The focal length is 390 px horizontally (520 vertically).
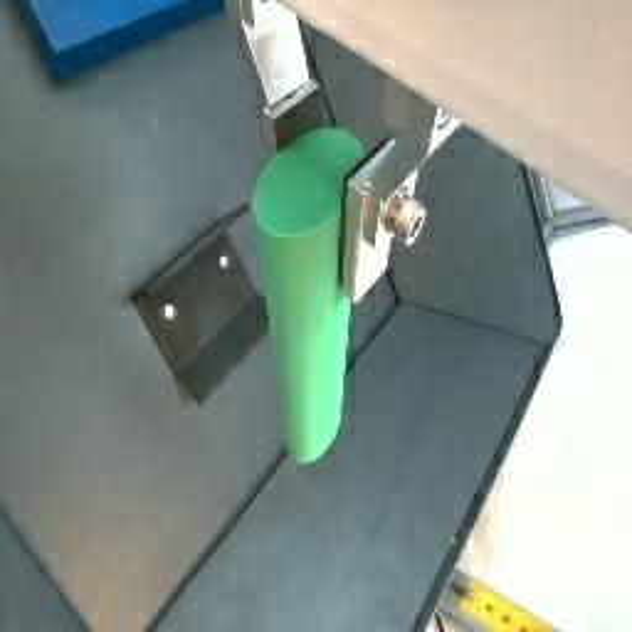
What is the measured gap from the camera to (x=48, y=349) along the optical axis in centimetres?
35.1

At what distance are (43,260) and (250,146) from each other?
24.2 cm

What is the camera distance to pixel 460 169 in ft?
1.750

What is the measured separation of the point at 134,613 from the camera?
389 millimetres

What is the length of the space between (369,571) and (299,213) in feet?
1.315

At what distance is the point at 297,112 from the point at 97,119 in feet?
1.091

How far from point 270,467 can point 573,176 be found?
1.495 ft

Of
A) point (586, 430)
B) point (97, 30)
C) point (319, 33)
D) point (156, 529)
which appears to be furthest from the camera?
point (586, 430)

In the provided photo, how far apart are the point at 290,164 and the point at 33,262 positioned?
0.326 metres

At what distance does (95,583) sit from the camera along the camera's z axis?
0.369m

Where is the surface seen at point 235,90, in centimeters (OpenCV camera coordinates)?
(-8.8, -20.4, 46.2)

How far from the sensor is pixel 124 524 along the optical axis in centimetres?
38.5

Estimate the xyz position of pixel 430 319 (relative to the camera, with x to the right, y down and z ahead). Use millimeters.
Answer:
(189, 5, 596)

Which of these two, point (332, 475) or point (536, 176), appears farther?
point (536, 176)

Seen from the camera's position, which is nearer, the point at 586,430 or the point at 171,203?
the point at 171,203

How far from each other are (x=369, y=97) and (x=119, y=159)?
12.76 inches

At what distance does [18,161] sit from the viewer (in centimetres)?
34.1

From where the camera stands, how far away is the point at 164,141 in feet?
1.356

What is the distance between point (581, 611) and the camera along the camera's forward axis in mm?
427

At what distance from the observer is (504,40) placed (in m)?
0.064

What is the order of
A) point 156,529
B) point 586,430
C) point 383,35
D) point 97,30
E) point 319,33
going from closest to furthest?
1. point 383,35
2. point 97,30
3. point 156,529
4. point 319,33
5. point 586,430

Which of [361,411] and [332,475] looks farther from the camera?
[361,411]

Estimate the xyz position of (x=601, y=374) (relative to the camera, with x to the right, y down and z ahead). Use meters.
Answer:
(0.483, 0.072, 0.631)
